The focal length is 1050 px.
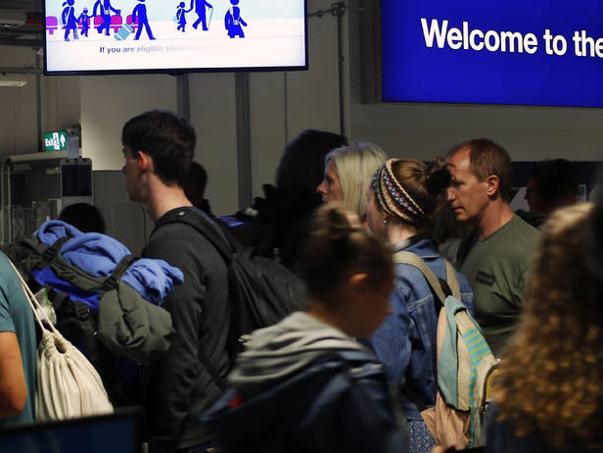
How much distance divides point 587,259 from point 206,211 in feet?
9.04

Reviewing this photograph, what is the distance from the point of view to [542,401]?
1795 mm

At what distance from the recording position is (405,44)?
8544 millimetres

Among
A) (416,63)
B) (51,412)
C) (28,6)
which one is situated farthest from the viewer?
(28,6)

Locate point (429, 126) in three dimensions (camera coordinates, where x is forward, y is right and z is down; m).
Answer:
(8.92, 1.08, -0.84)

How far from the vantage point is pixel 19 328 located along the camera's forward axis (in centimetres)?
254

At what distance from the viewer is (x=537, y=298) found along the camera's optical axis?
1.86 meters

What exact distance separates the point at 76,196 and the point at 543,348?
25.7 ft

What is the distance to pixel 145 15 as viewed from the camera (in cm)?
599

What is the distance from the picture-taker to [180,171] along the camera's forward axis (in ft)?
10.9

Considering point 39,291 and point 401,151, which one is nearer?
point 39,291

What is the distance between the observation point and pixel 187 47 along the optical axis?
6.01 metres

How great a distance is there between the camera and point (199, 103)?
9.80 metres

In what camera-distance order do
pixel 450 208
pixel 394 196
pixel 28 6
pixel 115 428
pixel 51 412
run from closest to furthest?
1. pixel 115 428
2. pixel 51 412
3. pixel 394 196
4. pixel 450 208
5. pixel 28 6

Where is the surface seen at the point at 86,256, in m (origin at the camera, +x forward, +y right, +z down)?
(3.25, -0.65, 0.09)

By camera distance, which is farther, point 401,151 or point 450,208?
point 401,151

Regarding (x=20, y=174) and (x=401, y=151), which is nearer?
(x=401, y=151)

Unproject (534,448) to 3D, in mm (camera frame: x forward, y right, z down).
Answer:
(1847, 415, 394)

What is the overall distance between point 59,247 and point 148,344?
0.56 metres

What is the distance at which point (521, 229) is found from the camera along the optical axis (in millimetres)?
3735

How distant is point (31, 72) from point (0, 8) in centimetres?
459

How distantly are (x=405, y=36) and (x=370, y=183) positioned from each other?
5.46 m

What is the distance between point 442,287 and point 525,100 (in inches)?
247
